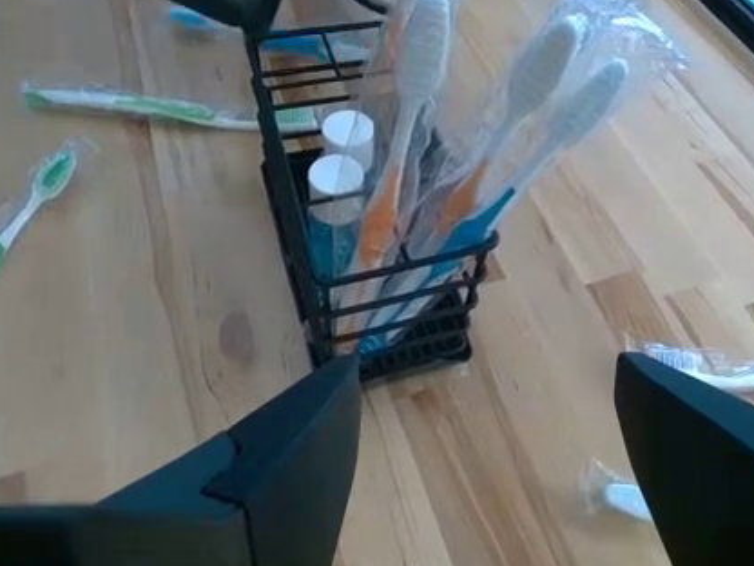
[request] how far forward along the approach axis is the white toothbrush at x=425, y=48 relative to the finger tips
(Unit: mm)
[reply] 77 mm
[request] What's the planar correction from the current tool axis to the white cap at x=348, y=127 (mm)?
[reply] Left: 52 mm / up: 25 mm
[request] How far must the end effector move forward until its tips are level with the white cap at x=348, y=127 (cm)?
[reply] 16.6 cm
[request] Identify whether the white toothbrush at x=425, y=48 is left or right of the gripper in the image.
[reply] Left
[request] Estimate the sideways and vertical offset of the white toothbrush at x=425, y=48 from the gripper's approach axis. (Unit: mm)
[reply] Left: 15 mm / up: 57 mm
